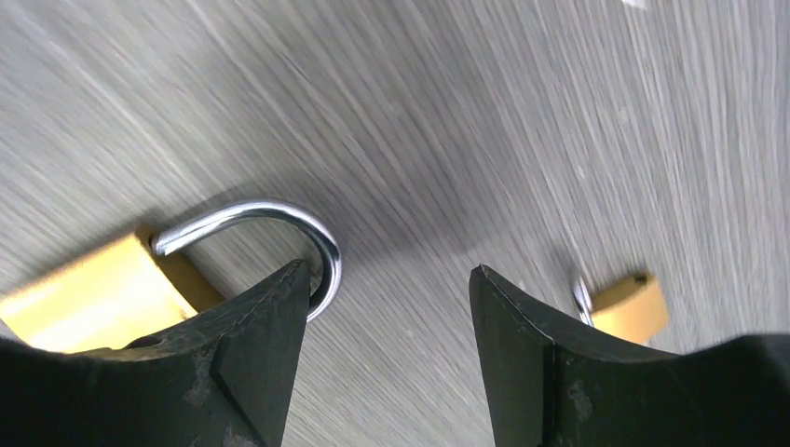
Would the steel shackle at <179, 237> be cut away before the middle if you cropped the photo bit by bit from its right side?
no

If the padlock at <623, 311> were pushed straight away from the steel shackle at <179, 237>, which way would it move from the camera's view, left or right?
right

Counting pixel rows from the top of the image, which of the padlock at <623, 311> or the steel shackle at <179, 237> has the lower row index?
the steel shackle

